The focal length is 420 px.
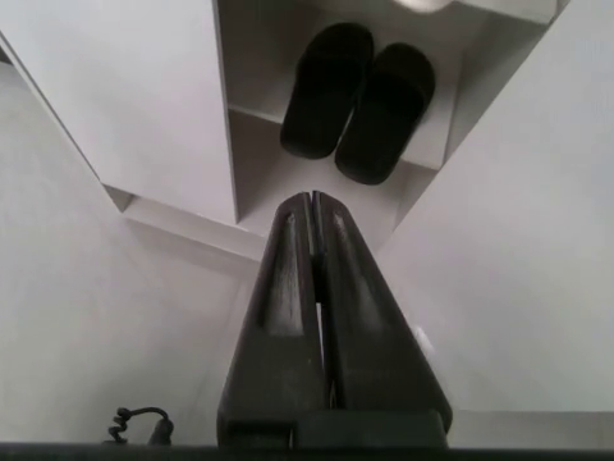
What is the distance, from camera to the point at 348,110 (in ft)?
1.845

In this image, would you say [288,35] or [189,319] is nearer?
[288,35]

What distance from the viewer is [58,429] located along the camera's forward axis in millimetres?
784

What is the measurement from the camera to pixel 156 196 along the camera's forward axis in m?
0.801

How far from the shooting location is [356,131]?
1.838 ft

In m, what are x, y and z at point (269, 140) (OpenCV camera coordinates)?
(-0.078, -0.179, 0.820)

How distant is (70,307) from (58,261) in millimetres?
102

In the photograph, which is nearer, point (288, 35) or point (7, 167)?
point (288, 35)

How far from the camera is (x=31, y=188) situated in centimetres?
91.0

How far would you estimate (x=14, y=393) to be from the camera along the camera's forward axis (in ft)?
2.609

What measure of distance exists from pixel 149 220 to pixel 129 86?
444 millimetres

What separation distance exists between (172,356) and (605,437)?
2.897 feet

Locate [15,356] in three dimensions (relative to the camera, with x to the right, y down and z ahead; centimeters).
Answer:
(-60.3, 26.1, 81.8)

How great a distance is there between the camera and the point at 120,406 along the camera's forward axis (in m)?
0.807

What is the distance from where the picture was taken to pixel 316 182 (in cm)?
79.0

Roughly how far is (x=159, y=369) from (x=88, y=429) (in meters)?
0.171

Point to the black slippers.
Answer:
(358,94)
